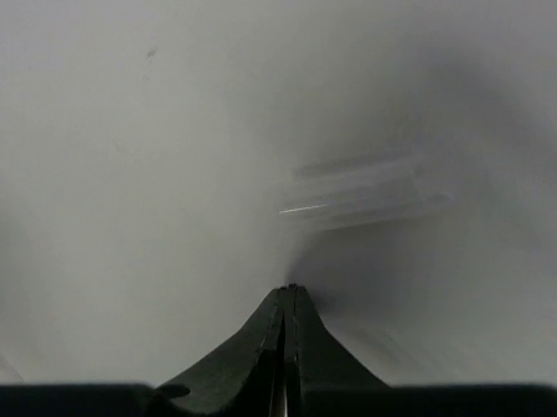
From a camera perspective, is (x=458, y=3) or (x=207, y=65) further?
(x=207, y=65)

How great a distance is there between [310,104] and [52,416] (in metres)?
0.111

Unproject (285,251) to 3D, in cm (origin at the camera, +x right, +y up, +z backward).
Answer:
(0.2, -1.3, -14.9)

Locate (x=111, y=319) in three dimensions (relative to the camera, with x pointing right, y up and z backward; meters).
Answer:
(-0.068, -0.045, -0.202)

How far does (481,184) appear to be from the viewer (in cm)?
11.4

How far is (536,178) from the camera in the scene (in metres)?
0.108

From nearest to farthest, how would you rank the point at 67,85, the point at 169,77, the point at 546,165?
the point at 546,165 → the point at 169,77 → the point at 67,85

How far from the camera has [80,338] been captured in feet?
0.709

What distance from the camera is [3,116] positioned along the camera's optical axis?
0.205 metres

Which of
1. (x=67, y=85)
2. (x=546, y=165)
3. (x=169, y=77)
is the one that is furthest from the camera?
(x=67, y=85)

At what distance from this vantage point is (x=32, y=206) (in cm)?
21.0

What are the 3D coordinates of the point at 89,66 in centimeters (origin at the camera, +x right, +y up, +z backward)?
(-6.4, 4.8, -17.3)

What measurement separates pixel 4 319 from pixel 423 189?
22.1 cm

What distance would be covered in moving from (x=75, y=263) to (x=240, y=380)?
5.87 inches

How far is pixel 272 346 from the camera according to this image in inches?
3.76

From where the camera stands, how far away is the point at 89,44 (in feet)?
0.558

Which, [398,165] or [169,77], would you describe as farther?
[169,77]

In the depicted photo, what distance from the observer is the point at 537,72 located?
4.06 inches

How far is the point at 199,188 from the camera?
0.161m

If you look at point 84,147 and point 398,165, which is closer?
point 398,165

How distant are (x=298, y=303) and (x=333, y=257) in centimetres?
2.1

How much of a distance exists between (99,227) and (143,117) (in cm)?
5.1

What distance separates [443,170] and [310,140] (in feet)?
0.121
